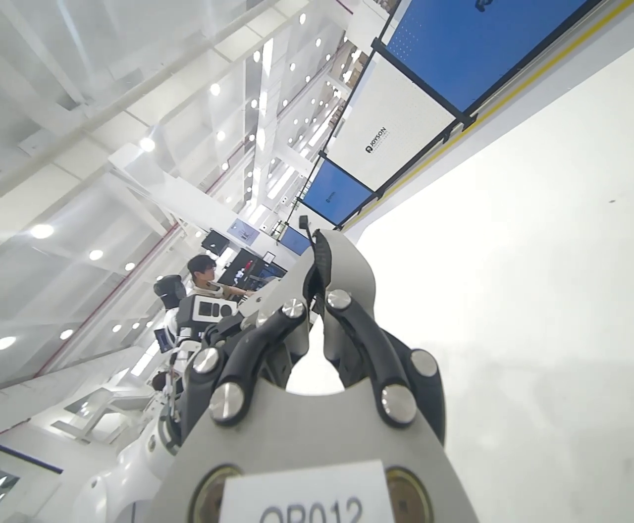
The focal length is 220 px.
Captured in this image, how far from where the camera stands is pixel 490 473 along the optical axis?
151 millimetres

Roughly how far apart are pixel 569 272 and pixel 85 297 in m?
6.081

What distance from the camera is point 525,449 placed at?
0.143m

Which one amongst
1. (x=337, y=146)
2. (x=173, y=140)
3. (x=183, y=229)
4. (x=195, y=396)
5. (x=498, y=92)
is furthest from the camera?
(x=183, y=229)

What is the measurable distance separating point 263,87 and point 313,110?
156.1 cm

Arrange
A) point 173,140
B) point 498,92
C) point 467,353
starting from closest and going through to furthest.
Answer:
point 467,353 → point 498,92 → point 173,140

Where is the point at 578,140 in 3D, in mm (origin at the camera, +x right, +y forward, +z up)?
(261, 234, 110)

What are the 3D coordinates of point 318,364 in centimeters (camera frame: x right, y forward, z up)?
(-3.4, 49.3, -26.9)

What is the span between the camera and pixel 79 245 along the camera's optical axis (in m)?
3.380

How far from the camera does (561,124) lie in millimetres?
264

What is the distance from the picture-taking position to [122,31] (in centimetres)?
253.6

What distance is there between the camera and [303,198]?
344.5 cm

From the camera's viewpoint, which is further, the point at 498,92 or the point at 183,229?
the point at 183,229

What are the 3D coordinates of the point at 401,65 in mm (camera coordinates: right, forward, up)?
(503, 1609, 1312)

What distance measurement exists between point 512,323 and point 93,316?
6.130 m

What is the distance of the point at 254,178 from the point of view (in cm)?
561.1

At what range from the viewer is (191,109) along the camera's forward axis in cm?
358.8

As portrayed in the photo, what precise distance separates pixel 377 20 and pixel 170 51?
343.7cm

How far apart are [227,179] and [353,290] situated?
18.721 feet

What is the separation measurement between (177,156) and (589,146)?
4.917m

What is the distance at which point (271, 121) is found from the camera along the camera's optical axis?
16.368 feet

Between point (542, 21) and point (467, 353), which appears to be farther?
point (542, 21)

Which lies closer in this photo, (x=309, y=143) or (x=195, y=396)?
(x=195, y=396)
